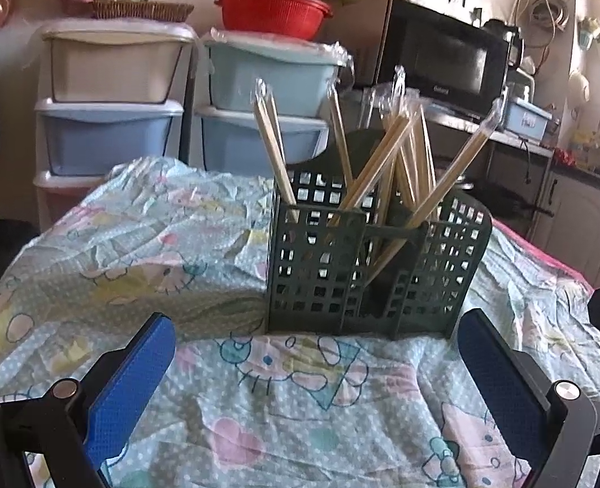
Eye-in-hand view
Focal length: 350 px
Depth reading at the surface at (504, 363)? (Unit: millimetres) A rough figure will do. 78 mm
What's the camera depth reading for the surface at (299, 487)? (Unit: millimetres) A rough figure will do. 149 mm
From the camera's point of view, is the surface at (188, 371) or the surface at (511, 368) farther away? The surface at (188, 371)
